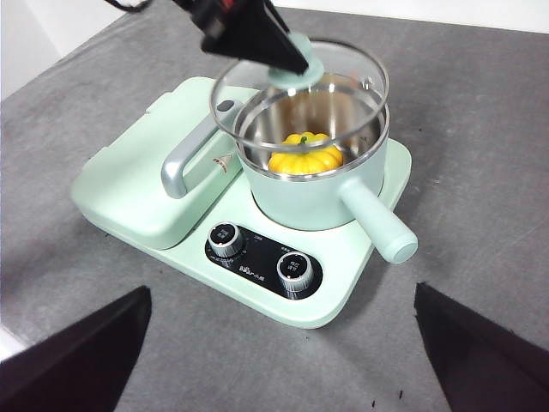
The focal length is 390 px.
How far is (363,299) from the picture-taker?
1.340 feet

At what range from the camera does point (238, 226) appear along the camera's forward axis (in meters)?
0.424

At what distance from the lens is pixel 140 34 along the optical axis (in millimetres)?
878

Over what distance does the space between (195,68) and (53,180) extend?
0.328 metres

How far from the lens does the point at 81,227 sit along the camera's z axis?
0.539m

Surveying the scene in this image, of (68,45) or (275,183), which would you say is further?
(68,45)

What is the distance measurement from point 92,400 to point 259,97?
0.335 meters

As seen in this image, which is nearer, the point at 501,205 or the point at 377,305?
the point at 377,305

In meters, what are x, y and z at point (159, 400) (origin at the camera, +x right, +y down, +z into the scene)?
(-0.119, 0.191, 0.379)

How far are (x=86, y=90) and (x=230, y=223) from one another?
1.787 ft

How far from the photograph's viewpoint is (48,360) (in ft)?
0.260

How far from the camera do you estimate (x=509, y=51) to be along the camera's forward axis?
0.622m

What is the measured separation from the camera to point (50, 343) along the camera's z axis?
0.086m

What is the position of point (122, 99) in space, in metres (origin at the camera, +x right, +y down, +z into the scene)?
(-0.296, -0.195, 0.723)

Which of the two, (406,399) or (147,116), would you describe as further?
(147,116)

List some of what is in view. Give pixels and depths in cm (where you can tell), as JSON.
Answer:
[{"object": "lid", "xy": [343, 64]}, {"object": "yellow-orange pumpkin", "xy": [304, 154]}, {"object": "steamer", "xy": [317, 202], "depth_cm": 36.6}]

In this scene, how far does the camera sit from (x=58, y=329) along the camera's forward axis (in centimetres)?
44.6

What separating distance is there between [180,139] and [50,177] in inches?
11.14
